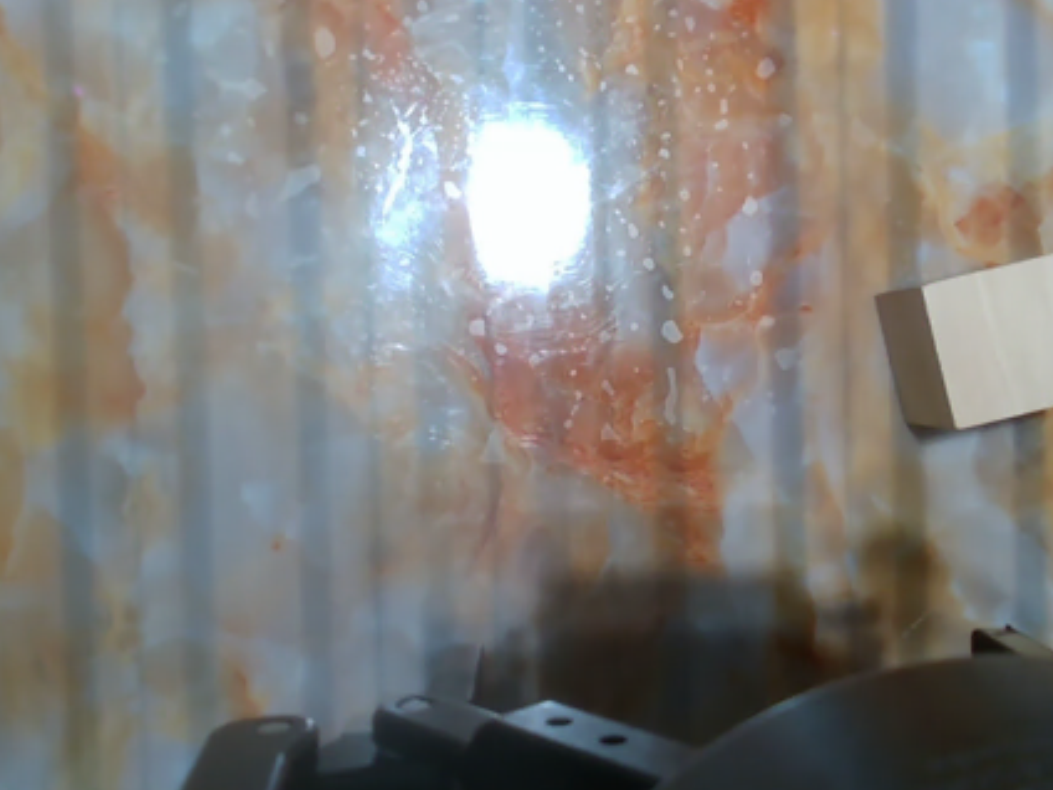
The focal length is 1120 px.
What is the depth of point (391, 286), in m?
0.427
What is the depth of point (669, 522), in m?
0.429
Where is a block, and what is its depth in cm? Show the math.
Location: (979, 329)
Endpoints: (968, 276), (1002, 418)
Size in the image = √((1002 - 968)² + (418 - 276)²) = 146 px
Actual size ≈ 4.9 cm
Distance = focal length × actual size / size in the image = 1120 × 4.9 / 146 = 37.6 cm
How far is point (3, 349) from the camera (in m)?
0.428
